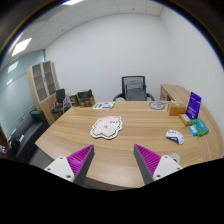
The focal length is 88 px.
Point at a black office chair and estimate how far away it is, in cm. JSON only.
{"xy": [133, 88], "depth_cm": 133.8}
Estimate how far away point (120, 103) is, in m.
0.847
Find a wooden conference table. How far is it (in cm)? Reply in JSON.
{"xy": [120, 150], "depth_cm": 38.5}
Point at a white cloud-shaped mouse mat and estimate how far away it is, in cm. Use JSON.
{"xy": [106, 126], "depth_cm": 55.9}
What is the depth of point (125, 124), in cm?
55.5
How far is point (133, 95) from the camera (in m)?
1.323
